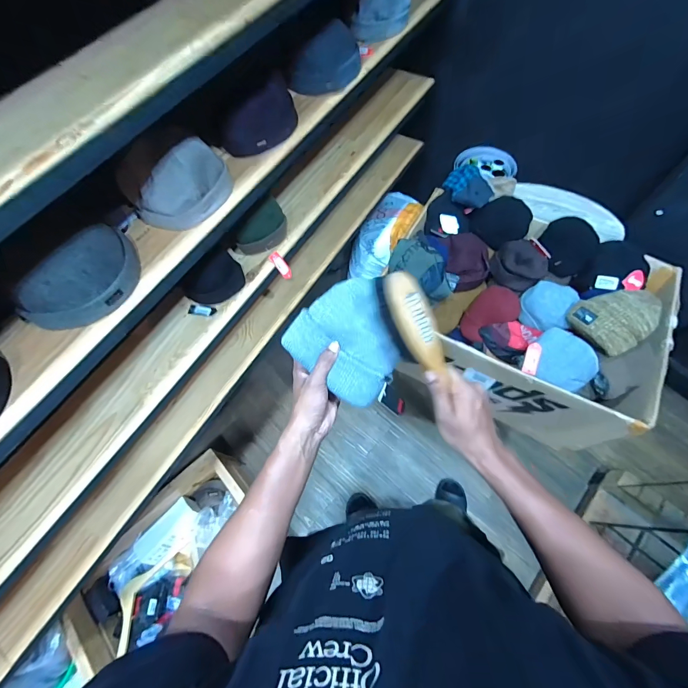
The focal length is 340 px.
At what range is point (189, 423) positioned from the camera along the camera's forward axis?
971mm

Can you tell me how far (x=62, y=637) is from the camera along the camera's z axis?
104.1cm

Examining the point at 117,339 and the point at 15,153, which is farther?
the point at 117,339

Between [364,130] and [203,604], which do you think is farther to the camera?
[364,130]

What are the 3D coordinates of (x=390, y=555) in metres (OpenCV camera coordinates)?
(0.049, 0.223, 0.355)

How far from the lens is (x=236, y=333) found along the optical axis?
106.9cm

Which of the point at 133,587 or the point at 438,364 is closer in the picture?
the point at 438,364

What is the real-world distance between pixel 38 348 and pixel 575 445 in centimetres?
123.3

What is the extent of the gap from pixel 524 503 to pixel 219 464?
110.8cm

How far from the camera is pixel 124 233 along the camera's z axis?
641 millimetres

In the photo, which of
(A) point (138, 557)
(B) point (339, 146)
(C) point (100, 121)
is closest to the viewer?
(C) point (100, 121)

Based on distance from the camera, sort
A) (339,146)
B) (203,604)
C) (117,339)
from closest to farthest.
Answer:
(203,604), (117,339), (339,146)

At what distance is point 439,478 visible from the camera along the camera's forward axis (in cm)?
141.4

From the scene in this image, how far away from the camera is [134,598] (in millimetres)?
1163

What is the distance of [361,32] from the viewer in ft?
2.859

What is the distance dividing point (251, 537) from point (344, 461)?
1.132 meters

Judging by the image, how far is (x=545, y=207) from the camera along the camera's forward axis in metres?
1.006

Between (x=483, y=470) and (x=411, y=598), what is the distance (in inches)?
7.06

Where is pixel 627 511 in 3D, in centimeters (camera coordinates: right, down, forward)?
(101.8, 60.2, 121.3)

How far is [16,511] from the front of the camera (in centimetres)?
67.8

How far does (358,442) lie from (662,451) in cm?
127.9

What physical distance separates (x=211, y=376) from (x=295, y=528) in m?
0.761

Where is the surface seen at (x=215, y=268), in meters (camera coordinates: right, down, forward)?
(-0.316, -0.186, 0.828)
